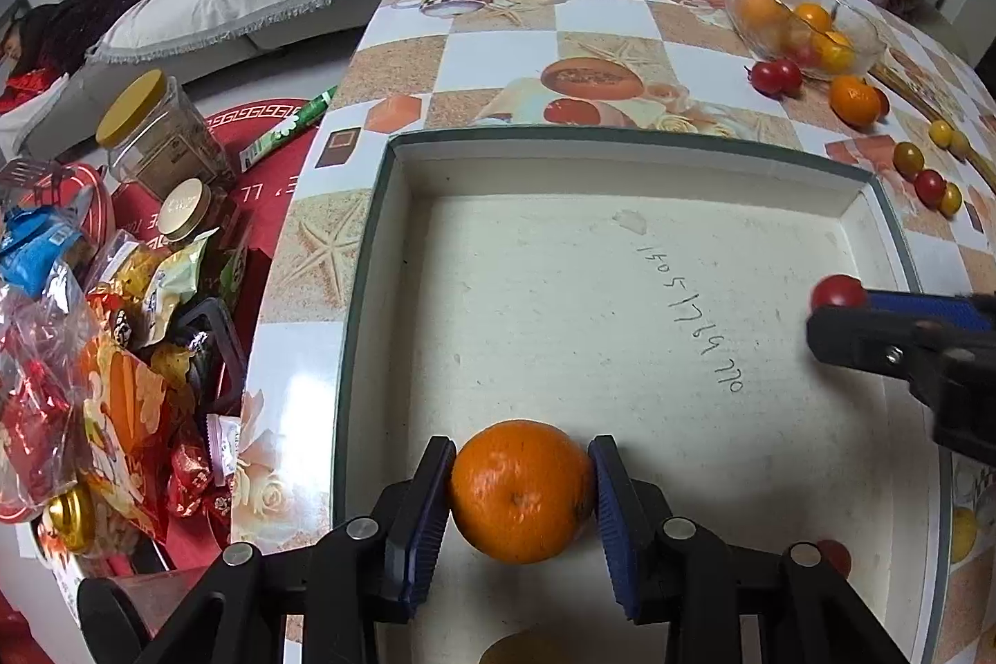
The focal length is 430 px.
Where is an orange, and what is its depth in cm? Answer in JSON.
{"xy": [519, 481], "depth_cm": 9.5}
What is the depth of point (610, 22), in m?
0.21
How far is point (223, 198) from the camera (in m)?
0.37
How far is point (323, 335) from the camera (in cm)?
15.2
